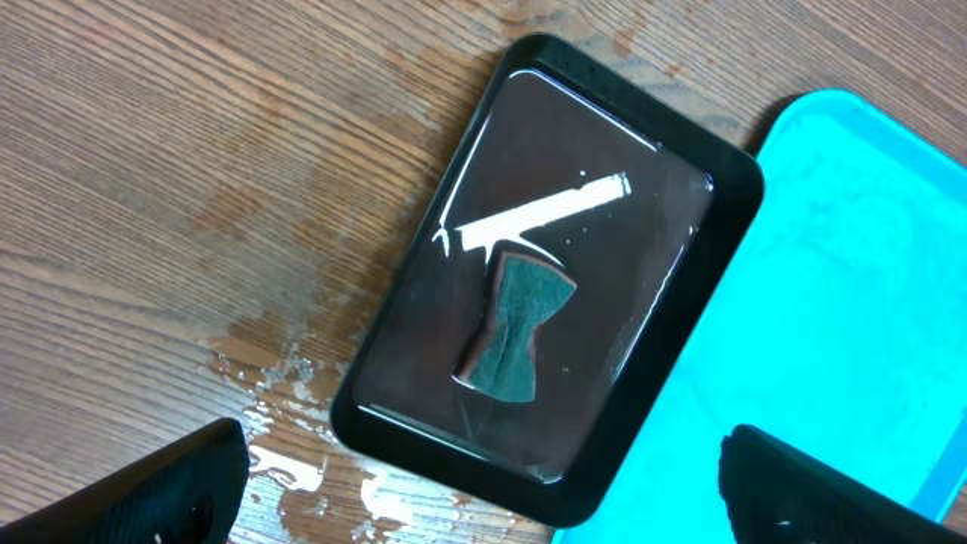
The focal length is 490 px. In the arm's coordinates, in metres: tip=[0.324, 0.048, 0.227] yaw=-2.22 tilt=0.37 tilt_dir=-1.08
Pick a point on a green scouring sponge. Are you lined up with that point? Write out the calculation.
Green scouring sponge: pixel (535, 287)
Where the gripper would land: (427, 281)
Offset right in the picture ≈ 0.065 m
Offset up in the picture ≈ -0.002 m
Picture right, in the arm's axes = (cos(yaw), sin(yaw)) = (cos(-2.22), sin(-2.22)) = (-0.605, -0.797)
Picture up, in the arm's axes = (-sin(yaw), cos(yaw)) = (0.797, -0.605)
Move = offset right × picture right + offset up × picture up = 0.065 × (-0.605, -0.797) + (-0.002) × (0.797, -0.605) = (-0.041, -0.051) m
Target = tip + move = (0.324, 0.048) + (-0.041, -0.051) = (0.283, -0.003) m
Distance to move = √((-0.041)² + (-0.051)²) = 0.065 m
Lined up (within 0.02 m)? 0.065 ≥ 0.02, so no
